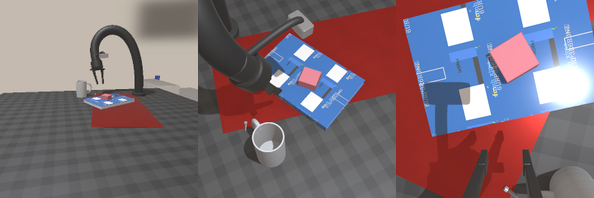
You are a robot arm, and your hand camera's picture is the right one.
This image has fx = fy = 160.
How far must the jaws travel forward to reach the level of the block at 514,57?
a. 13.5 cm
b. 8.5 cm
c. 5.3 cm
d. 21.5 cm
b

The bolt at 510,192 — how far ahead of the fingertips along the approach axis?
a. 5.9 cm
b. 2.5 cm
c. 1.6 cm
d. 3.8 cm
d

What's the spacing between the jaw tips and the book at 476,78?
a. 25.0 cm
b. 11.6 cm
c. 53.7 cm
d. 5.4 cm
b

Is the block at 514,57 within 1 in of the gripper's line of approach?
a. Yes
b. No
b

